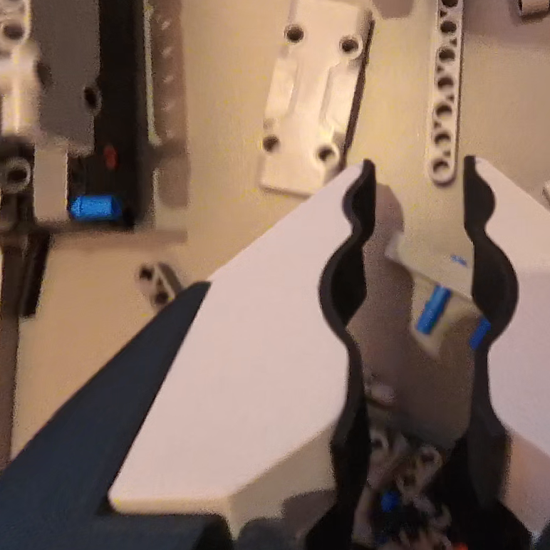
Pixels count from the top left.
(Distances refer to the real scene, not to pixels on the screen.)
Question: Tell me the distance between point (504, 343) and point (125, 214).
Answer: about 12.6 centimeters

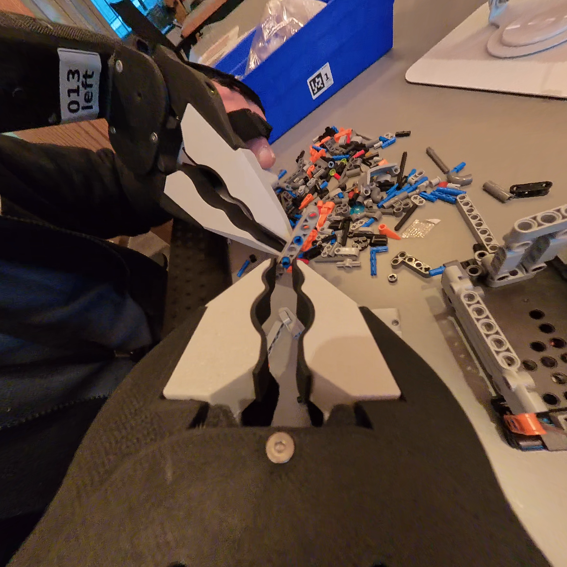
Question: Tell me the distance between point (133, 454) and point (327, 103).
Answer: about 50.1 centimeters

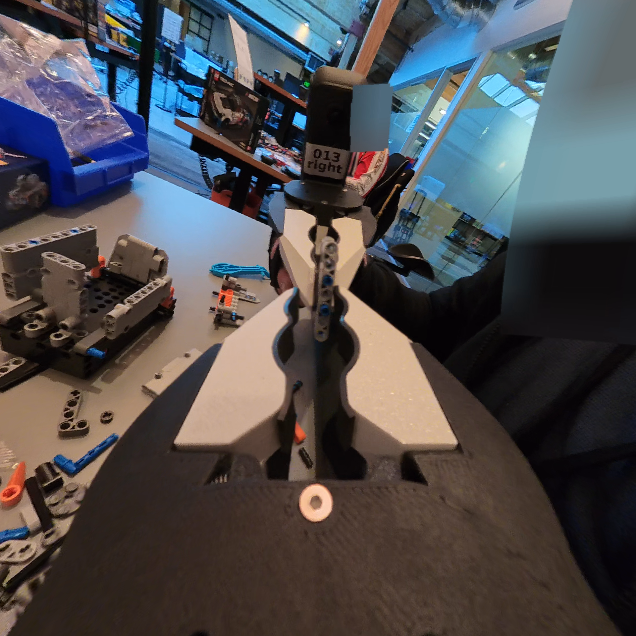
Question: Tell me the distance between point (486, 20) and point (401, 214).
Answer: about 234.8 centimeters

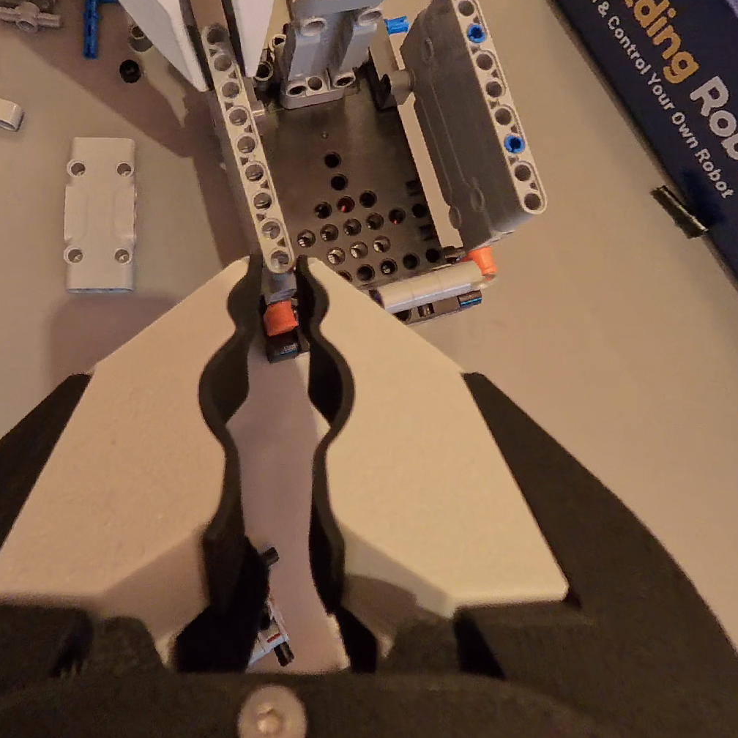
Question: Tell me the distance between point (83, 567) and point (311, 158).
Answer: about 16.1 centimeters

